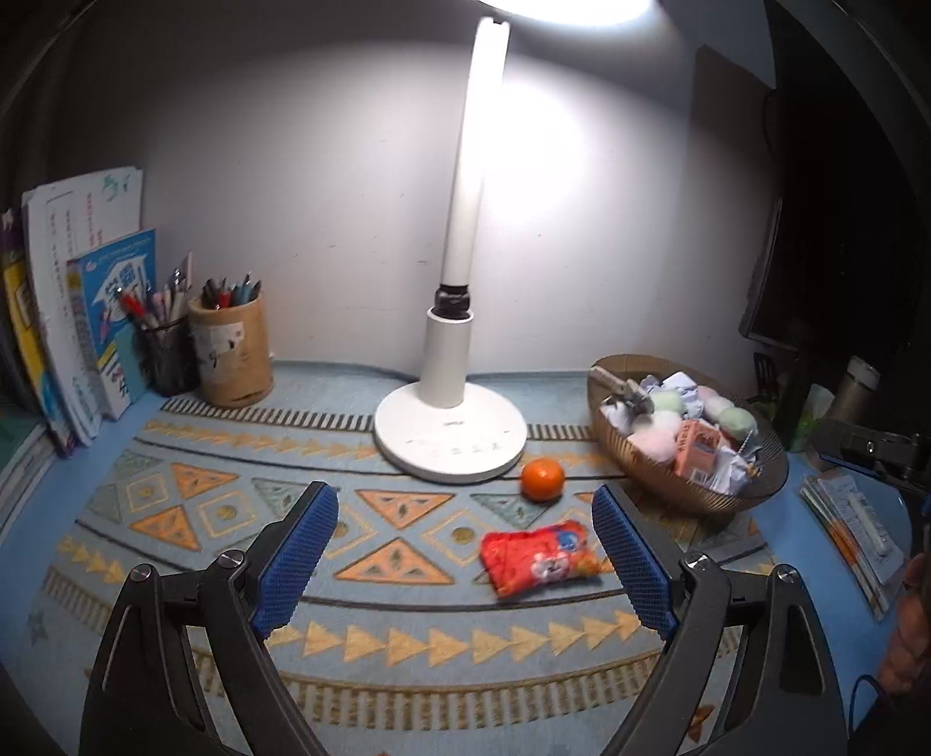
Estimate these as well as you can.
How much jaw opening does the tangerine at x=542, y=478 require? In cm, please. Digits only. 4.1
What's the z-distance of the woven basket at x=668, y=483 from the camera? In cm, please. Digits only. 25.3
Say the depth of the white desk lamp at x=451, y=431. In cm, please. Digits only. 35.6
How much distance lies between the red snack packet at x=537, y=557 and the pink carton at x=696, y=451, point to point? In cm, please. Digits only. 17.6
